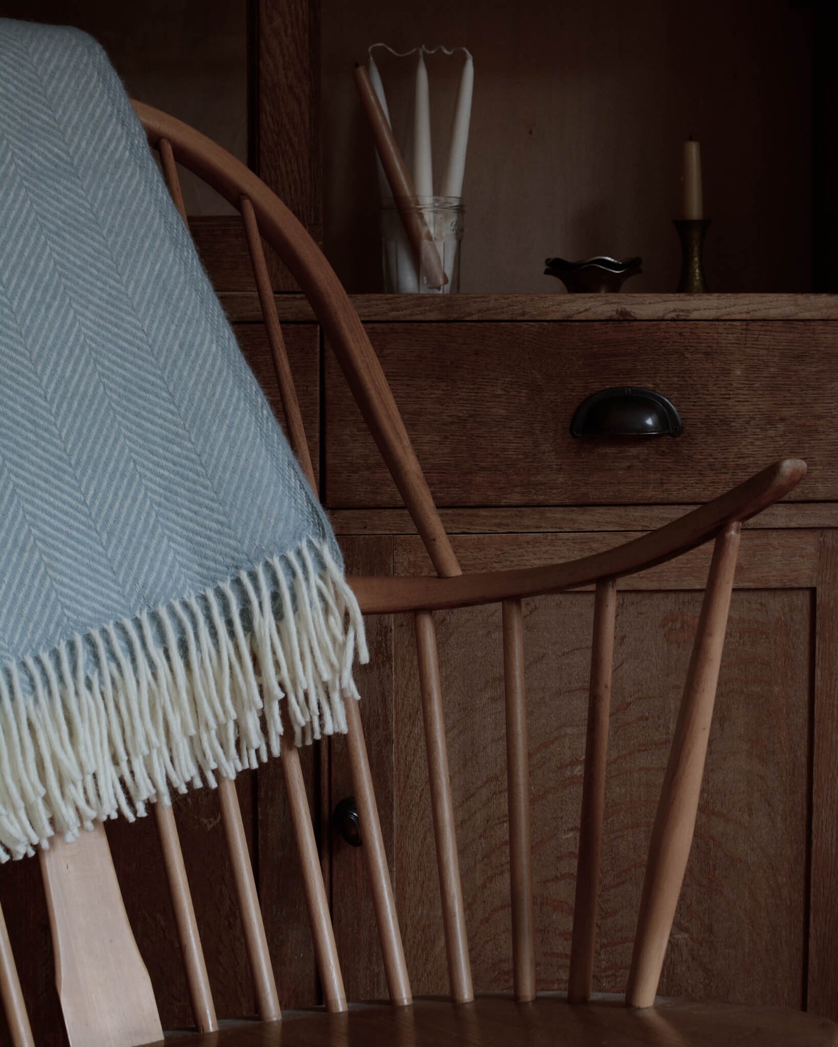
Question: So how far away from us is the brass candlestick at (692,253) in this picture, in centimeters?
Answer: 166.0 cm

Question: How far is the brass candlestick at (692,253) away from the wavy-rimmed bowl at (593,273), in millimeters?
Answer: 208 mm

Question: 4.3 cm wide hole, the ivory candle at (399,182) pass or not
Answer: yes

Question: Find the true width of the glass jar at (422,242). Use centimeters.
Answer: 8.0 cm

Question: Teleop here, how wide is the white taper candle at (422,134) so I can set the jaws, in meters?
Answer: 0.018 m

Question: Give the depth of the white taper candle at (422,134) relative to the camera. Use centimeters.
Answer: 160.6 cm

